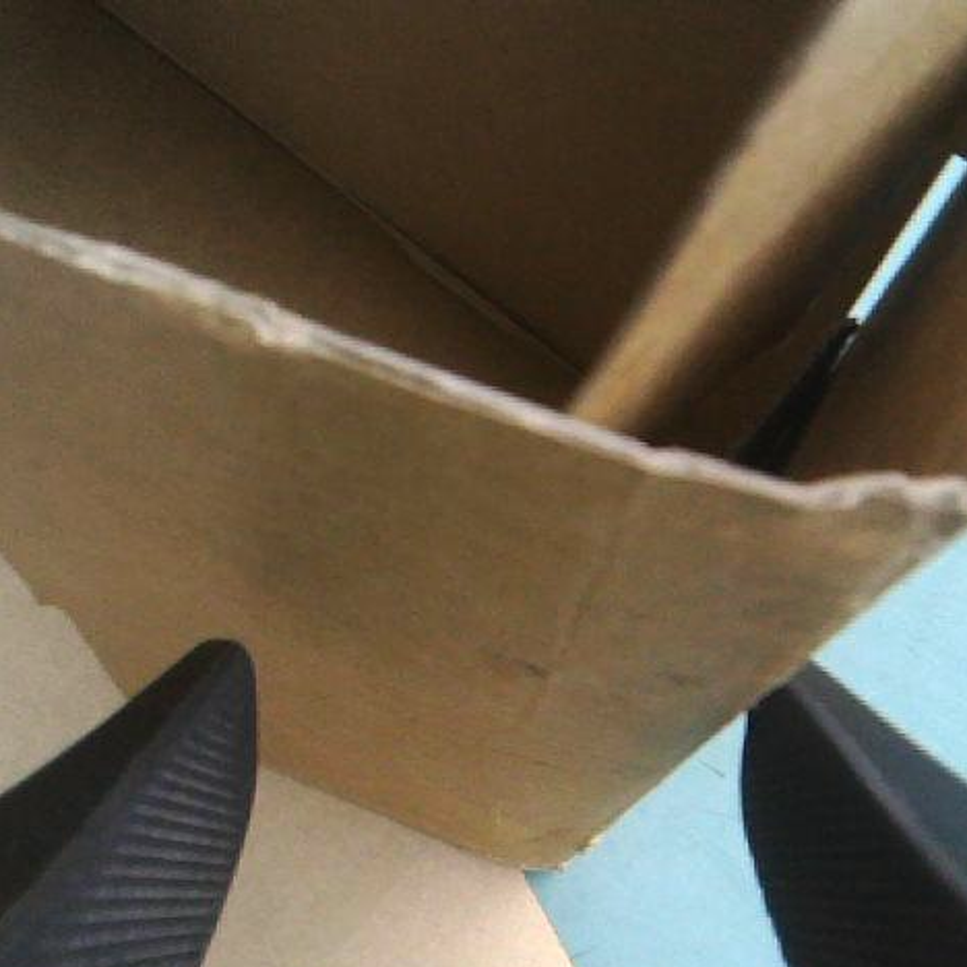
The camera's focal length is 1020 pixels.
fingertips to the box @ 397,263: Left: 2.8cm / up: 1.9cm / forward: 18.9cm
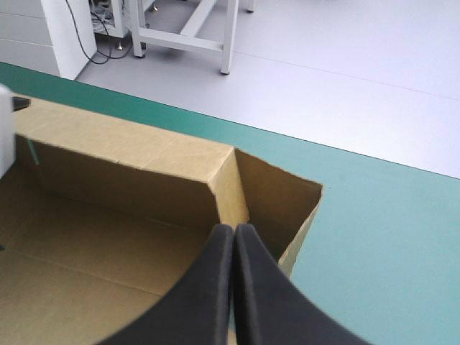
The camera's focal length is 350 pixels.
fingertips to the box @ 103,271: Left: 16.8cm / down: 23.5cm / forward: 28.2cm
